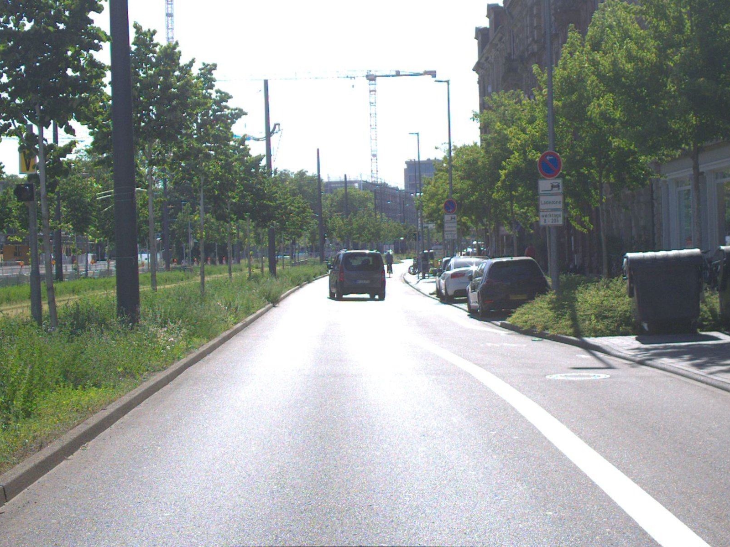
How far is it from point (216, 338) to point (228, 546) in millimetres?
18376

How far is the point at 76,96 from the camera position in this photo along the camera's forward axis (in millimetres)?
18643

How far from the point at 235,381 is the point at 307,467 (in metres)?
7.73

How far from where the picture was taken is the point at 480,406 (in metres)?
15.7

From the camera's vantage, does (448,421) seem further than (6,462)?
Yes

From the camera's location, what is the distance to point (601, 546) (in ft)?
27.1

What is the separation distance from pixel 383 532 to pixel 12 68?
12073 millimetres

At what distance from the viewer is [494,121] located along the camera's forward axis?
195 ft

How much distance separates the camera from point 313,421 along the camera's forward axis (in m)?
14.3

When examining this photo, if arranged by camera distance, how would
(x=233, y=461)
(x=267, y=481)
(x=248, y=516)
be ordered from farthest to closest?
1. (x=233, y=461)
2. (x=267, y=481)
3. (x=248, y=516)

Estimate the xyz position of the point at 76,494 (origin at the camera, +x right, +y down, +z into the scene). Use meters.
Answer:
(-1.86, 1.42, 10.06)

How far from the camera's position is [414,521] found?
9166 millimetres

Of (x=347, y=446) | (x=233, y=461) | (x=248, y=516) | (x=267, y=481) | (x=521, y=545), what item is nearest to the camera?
(x=521, y=545)

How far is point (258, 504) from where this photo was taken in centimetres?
964

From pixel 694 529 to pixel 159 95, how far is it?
20.4 metres

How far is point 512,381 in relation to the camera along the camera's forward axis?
1898 centimetres

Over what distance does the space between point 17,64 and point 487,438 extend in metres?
9.18

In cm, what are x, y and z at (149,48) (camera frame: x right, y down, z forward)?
(-398, -414, 2886)

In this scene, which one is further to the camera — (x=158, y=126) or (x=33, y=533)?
(x=158, y=126)

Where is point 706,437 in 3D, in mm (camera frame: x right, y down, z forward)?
(2815, 1347, 12934)

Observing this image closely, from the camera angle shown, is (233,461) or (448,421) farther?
(448,421)

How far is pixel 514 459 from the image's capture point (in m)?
11.8

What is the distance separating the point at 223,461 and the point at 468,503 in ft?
8.87
